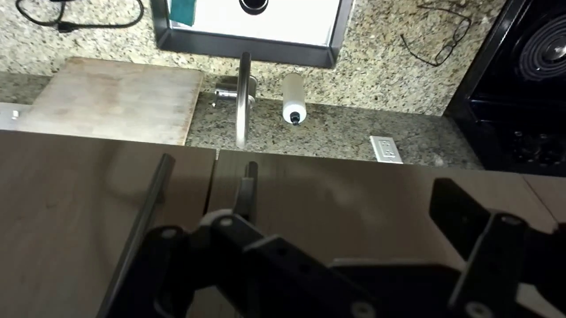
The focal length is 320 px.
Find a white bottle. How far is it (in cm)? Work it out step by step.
Pixel: (294, 99)
Opposite edges: (283, 99), (304, 99)
Apparent size = 304 - 283 = 21 px
True size ≈ 6.0 cm
Distance from the camera = focal length * true size / apparent size = 320 * 6.0 / 21 = 91.4 cm
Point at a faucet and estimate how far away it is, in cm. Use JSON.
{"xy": [243, 102], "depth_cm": 64.9}
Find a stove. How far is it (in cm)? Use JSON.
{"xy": [522, 88], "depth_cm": 95.6}
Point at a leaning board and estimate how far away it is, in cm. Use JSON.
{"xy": [119, 102], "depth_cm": 83.3}
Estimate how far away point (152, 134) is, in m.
0.78
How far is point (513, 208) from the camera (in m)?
0.39
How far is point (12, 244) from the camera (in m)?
0.28
